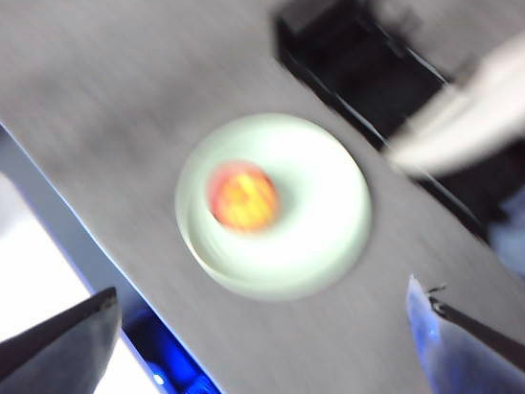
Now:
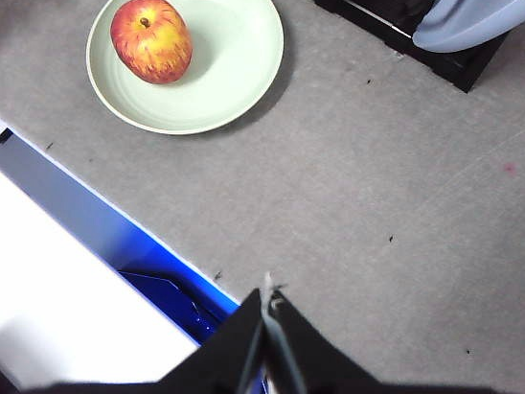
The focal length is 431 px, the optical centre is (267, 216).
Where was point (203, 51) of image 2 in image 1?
[285, 199]
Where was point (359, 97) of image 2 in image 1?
[428, 274]
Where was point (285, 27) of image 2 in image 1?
[366, 187]
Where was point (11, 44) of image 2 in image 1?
[111, 161]
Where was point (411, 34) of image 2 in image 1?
[489, 227]
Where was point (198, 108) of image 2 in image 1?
[272, 259]
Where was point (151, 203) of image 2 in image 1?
[215, 346]
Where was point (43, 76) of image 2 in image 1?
[136, 198]
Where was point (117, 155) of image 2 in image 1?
[191, 291]
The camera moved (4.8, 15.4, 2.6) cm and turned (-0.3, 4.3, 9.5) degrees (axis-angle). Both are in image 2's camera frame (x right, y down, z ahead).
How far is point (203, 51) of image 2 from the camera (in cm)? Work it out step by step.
Same point in image 1: (285, 199)
Lens distortion: small
Corrected for the turn = (285, 199) rotated by (0.3, -4.3, -9.5) degrees = (250, 197)
Shift in y = 197 − 51 = 146 px
Pixels from centre = 197 − 216 = -19 px
Depth = (focal length × move down − pixels from centre × move ahead) ÷ shift = (431 × 15.4 − (-19) × 2.6) ÷ 146 = (6637.4 − (-49.4)) ÷ 146 = 6686.8 ÷ 146 = 45.8 cm
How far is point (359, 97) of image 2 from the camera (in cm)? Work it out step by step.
Same point in image 1: (428, 274)
Lens distortion: small
Corrected for the turn = (428, 274) rotated by (0.3, -4.3, -9.5) degrees = (399, 246)
Shift in y = 246 − 97 = 149 px
Pixels from centre = 246 − 216 = 30 px
Depth = (focal length × move down − pixels from centre × move ahead) ÷ shift = (431 × 15.4 − 30 × 2.6) ÷ 149 = (6637.4 − 78) ÷ 149 = 6559.4 ÷ 149 = 44.0 cm
